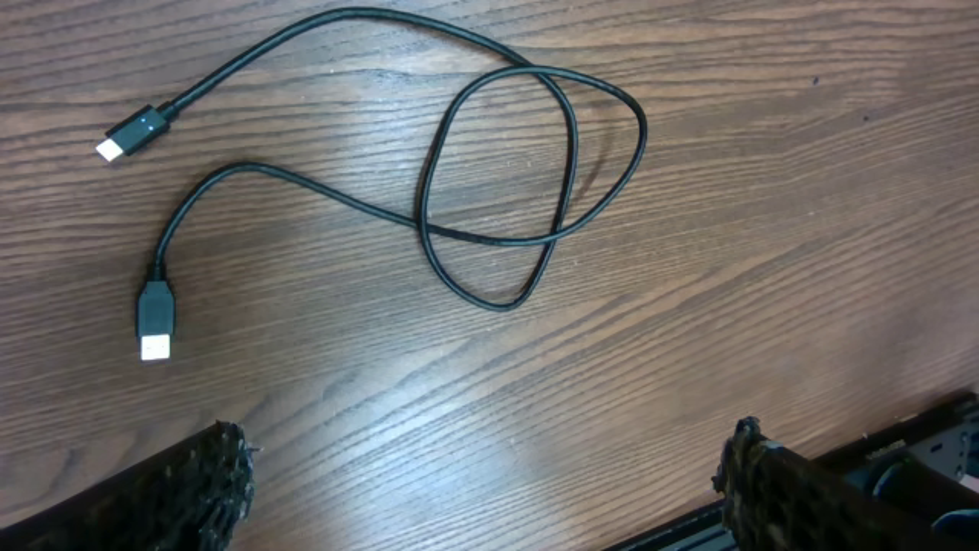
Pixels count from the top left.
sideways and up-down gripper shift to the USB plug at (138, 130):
left 153 millimeters / up 35 millimeters
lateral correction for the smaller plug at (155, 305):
left
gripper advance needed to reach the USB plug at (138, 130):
150 millimeters
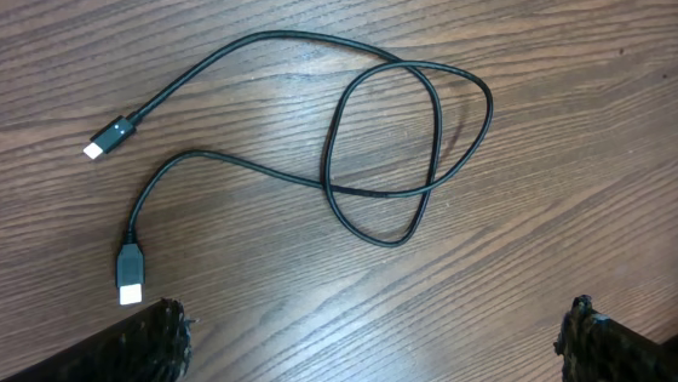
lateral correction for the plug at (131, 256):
left
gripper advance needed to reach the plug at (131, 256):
132 millimeters
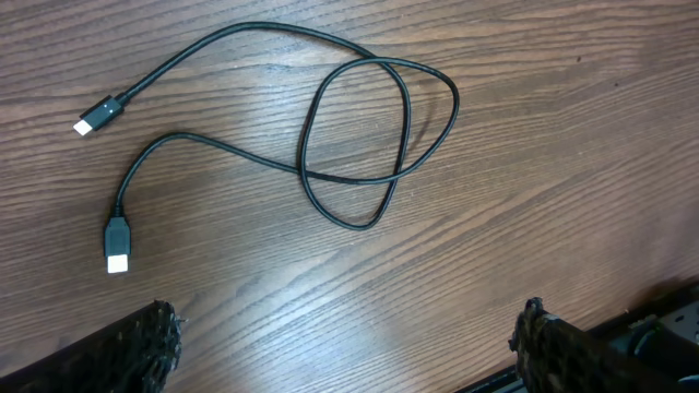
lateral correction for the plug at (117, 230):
left
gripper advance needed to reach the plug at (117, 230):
135 millimeters
